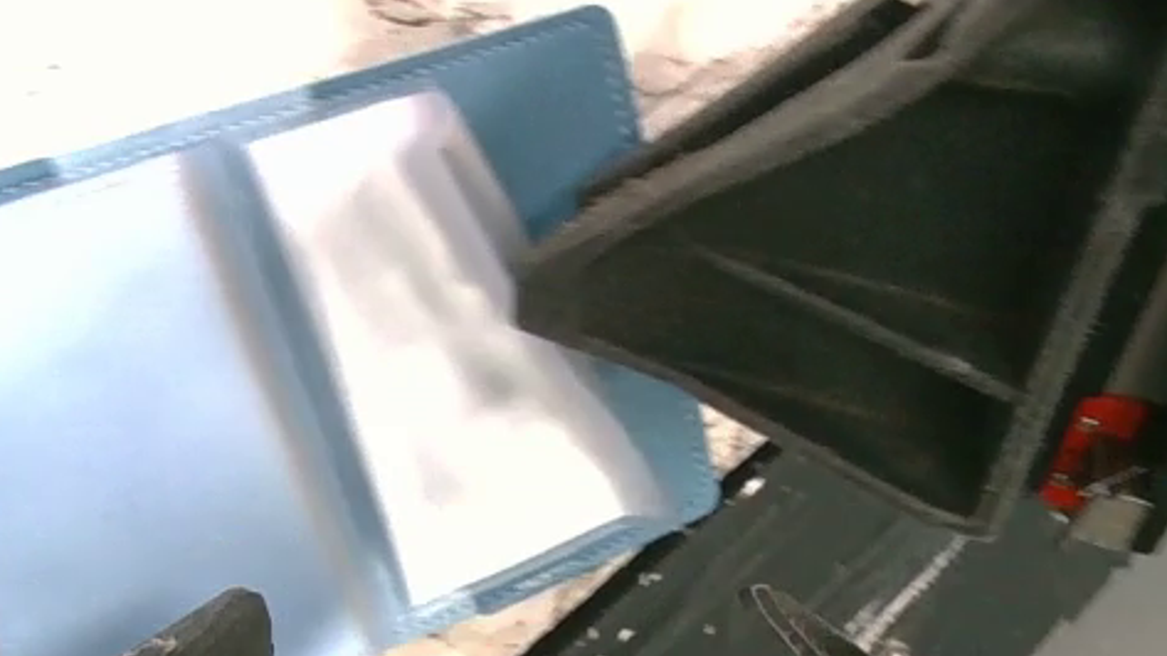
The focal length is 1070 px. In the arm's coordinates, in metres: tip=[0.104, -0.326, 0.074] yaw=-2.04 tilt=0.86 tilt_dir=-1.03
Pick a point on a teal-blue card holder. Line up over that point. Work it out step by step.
Teal-blue card holder: pixel (92, 368)
Where the gripper would land: (345, 532)
Error right in the image ≈ -0.042 m
Error up in the image ≈ 0.032 m
Image right, in the arm's axes = (cos(yaw), sin(yaw)) = (cos(-2.04), sin(-2.04)) = (-0.452, -0.892)
Image up, in the arm's axes = (-sin(yaw), cos(yaw)) = (0.892, -0.452)
Move = error right * image right + error up * image up = -0.042 * (-0.452, -0.892) + 0.032 * (0.892, -0.452) = (0.048, 0.023) m
New position = tip + move = (0.104, -0.326) + (0.048, 0.023) = (0.152, -0.303) m
Distance to move = sqrt(0.048^2 + 0.023^2) = 0.053 m
Lined up to begin with (within 0.02 m)? 0.053 >= 0.02, so no
